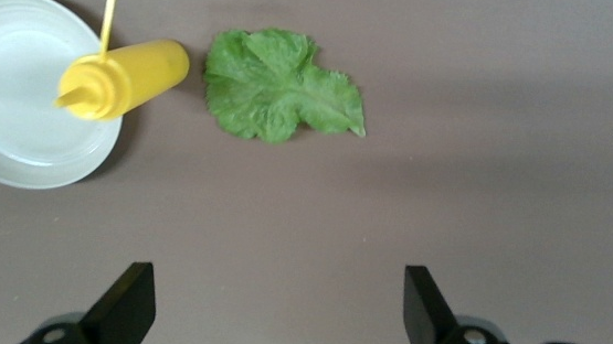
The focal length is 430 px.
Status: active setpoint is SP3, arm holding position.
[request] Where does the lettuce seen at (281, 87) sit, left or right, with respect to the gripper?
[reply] left
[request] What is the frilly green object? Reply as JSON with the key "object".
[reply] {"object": "lettuce leaf"}
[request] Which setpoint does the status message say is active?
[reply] The active setpoint is SP3.
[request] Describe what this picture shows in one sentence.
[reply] A yellow squeeze bottle lies partly over a white plate beside a green lettuce leaf on a grey surface, with two black gripper fingers at the bottom edge.
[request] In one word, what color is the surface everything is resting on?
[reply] Grey
